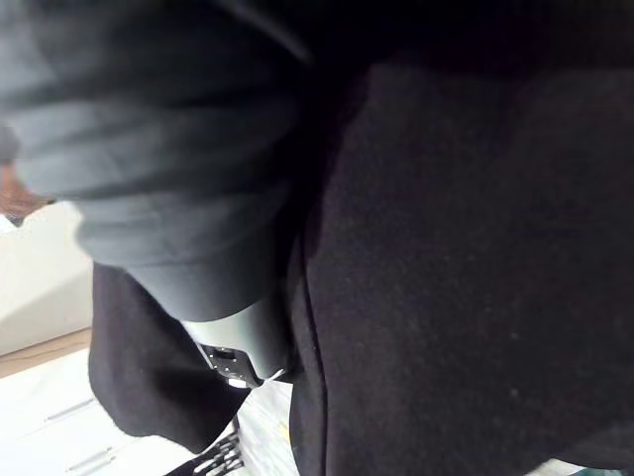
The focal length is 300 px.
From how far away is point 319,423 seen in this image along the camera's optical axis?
78 mm

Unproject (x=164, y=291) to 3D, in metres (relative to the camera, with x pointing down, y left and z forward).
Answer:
(0.008, 0.029, 0.060)

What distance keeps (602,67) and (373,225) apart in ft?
0.11

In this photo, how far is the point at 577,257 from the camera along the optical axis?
4.9cm

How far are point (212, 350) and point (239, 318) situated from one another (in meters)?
0.01

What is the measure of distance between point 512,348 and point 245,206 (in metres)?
0.05

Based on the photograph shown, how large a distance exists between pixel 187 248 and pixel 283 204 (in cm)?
2.1

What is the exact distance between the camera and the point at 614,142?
3.8 cm

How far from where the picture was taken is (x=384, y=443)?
0.208ft

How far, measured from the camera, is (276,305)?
0.237 feet

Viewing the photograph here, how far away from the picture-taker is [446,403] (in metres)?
0.05

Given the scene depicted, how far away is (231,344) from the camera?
0.07 m

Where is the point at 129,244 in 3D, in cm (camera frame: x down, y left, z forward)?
(-0.1, 3.2, 5.3)

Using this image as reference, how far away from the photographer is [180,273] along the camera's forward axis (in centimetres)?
5.7

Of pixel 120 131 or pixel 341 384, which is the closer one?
pixel 120 131

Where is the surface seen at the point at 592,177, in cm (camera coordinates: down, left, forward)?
(-1.2, -4.6, 4.8)

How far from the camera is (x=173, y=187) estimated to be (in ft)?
0.15

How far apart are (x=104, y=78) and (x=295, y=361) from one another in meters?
0.07

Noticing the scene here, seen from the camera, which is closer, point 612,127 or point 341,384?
point 612,127

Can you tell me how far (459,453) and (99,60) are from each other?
0.09 m
